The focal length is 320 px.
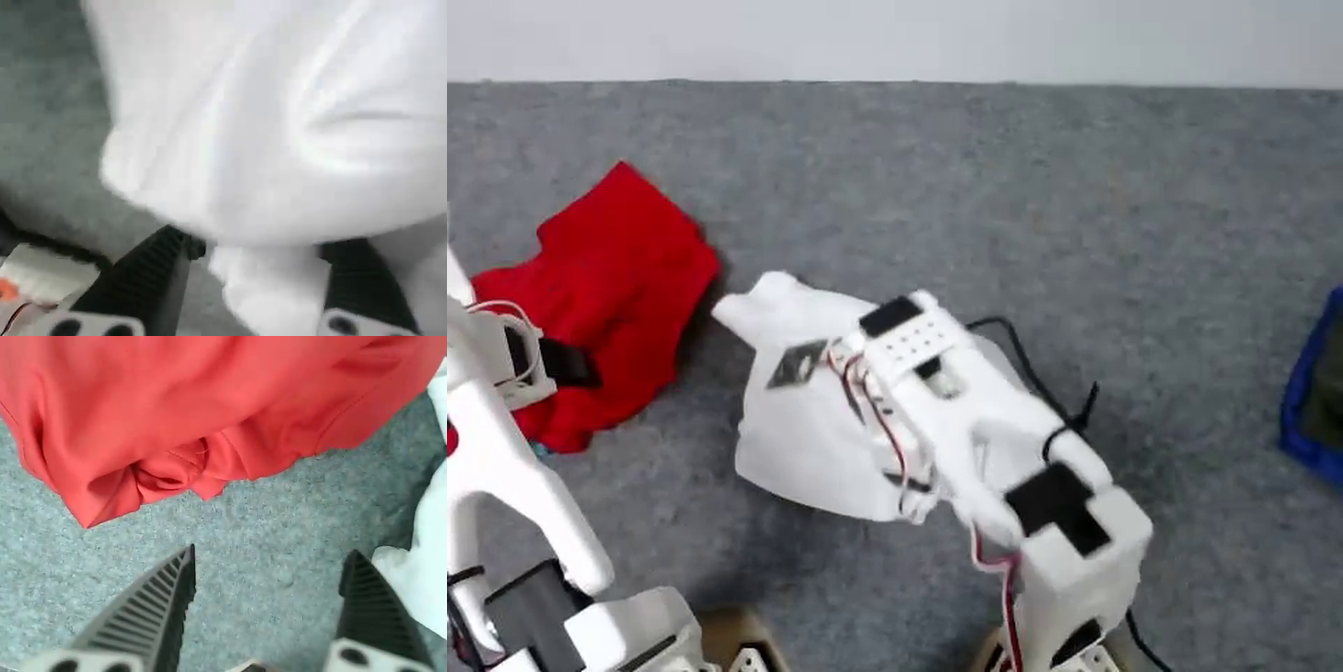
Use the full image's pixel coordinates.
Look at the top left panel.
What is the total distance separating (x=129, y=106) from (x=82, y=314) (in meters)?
0.071

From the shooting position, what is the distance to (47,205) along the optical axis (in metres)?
0.176

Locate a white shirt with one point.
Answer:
(279, 126)

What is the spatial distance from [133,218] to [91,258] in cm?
6.1

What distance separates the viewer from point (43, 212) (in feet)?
0.593

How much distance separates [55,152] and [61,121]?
19 mm

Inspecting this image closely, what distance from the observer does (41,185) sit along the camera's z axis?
16.5cm

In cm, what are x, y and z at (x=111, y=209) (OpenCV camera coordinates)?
(-5.7, 2.3, 16.7)

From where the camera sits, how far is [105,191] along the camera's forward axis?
159 mm

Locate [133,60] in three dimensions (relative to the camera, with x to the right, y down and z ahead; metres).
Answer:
(-0.031, -0.037, 0.113)

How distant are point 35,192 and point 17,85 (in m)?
0.065

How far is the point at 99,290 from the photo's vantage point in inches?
3.31

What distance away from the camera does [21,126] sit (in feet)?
0.461

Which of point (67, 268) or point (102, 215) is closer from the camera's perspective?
point (102, 215)

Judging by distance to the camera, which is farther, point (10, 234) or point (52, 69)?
point (10, 234)

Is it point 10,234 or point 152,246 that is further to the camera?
point 10,234

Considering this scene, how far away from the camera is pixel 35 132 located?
14.2 cm

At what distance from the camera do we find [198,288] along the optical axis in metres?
0.201
